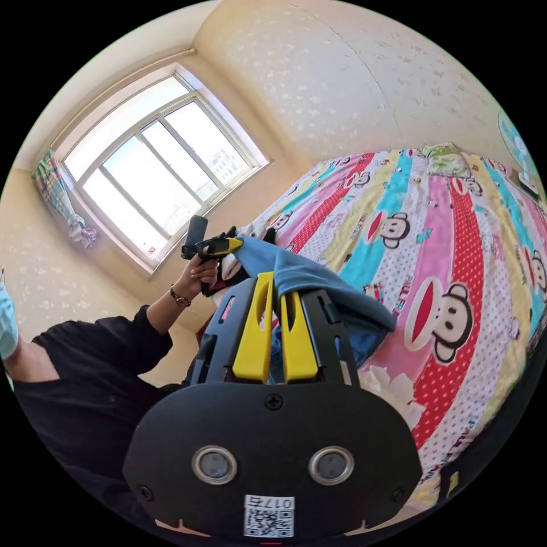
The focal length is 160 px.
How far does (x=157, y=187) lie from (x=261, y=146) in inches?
47.16

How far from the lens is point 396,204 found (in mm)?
513

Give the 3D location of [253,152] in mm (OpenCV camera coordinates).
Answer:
(-247, -1462, 1504)

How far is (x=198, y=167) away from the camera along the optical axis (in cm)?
136.8

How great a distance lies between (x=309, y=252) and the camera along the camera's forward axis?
2.090ft

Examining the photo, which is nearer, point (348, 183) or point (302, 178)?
point (348, 183)

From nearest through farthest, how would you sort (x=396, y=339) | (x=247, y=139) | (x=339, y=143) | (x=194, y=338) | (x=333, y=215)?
(x=396, y=339), (x=333, y=215), (x=339, y=143), (x=247, y=139), (x=194, y=338)

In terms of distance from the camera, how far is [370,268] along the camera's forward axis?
1.446ft

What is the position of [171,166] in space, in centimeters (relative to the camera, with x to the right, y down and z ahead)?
(-107.3, -118.6, 121.6)

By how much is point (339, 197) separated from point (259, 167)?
1236 mm

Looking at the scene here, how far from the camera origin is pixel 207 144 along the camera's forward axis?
4.365 feet

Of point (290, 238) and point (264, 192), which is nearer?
point (290, 238)

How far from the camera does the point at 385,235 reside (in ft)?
1.539

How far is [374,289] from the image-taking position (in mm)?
396

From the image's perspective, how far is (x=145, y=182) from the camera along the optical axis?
3.711 ft

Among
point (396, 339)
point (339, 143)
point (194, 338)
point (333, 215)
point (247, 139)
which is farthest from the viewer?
point (194, 338)

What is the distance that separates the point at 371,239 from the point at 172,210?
1.762 metres

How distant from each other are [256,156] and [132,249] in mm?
1674

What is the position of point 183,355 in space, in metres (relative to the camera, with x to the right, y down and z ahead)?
(-0.947, 0.782, 1.399)

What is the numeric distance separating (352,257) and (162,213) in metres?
1.759

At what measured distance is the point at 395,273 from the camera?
0.381m

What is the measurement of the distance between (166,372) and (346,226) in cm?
165.9

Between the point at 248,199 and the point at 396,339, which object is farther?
the point at 248,199
